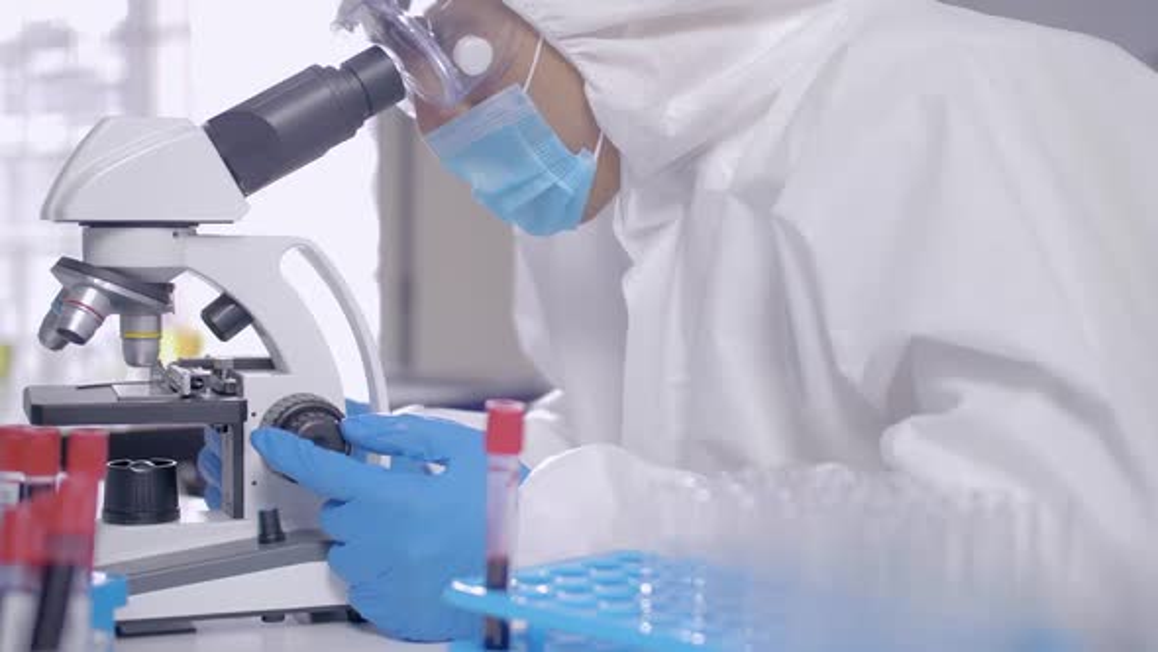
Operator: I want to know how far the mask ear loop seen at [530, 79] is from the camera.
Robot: 1.39m
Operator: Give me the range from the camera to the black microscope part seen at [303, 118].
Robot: 1.28m
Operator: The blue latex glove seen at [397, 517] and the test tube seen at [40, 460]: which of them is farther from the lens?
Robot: the blue latex glove
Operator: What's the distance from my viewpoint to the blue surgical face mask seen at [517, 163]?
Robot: 1.42m
